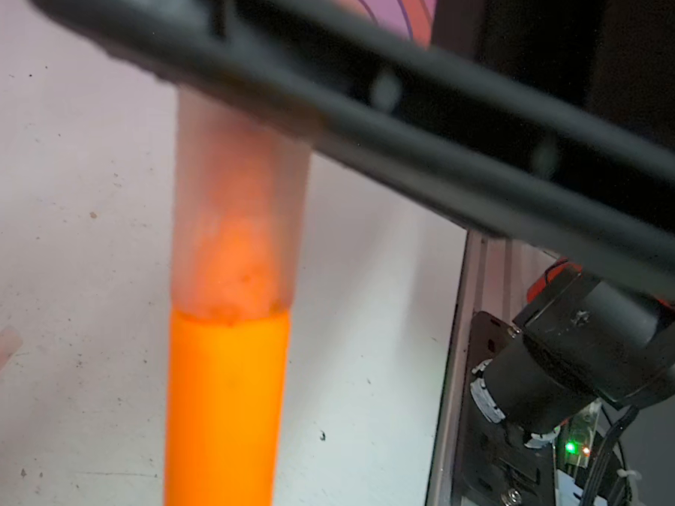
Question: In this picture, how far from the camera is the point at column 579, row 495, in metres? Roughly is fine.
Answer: Approximately 0.44 metres.

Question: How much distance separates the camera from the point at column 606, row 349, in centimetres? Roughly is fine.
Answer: Its depth is about 36 centimetres.

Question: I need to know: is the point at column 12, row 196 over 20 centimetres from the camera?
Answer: Yes.

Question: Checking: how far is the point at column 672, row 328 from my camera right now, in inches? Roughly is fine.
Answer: The camera is 14 inches from the point at column 672, row 328.

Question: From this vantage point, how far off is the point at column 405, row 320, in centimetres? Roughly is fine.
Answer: Depth: 49 centimetres.

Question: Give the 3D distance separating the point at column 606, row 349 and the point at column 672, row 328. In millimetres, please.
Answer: approx 34 millimetres

